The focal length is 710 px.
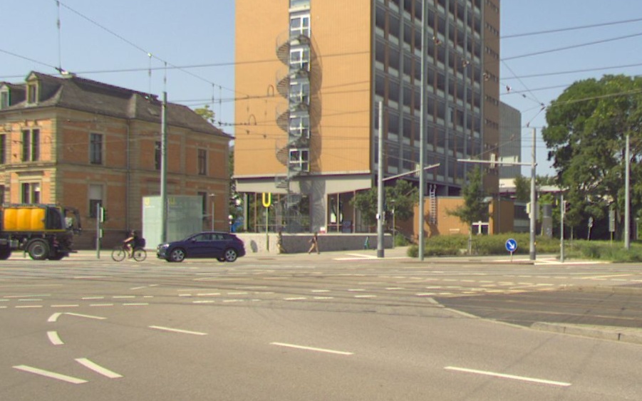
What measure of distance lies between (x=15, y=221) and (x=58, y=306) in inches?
1111

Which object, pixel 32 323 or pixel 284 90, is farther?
pixel 284 90

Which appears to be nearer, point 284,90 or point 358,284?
point 358,284

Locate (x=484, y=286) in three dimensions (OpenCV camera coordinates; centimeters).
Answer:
(493, 251, 2087)

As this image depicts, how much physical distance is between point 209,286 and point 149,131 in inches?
1768

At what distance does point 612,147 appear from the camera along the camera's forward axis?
74458mm

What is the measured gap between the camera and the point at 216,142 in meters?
73.0

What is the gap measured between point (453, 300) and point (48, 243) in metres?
31.4

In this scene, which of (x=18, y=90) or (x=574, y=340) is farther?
(x=18, y=90)

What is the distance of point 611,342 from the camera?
956cm

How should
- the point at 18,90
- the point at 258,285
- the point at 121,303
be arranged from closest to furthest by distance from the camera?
the point at 121,303 < the point at 258,285 < the point at 18,90

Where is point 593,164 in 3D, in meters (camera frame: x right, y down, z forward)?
(30.07, -3.95, 75.61)

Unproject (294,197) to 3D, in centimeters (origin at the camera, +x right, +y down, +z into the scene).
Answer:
(-274, -26, 7979)

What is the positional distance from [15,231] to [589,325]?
36.9m

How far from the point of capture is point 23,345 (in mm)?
10075

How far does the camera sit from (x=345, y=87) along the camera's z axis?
76.5 metres

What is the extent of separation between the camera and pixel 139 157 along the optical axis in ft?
209

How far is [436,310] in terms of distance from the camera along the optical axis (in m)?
14.4

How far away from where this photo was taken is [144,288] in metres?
21.4

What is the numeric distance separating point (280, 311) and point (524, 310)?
198 inches

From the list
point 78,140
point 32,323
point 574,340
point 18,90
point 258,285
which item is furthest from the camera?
point 18,90

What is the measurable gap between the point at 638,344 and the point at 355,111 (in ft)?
221

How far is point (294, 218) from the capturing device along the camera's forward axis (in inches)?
3102
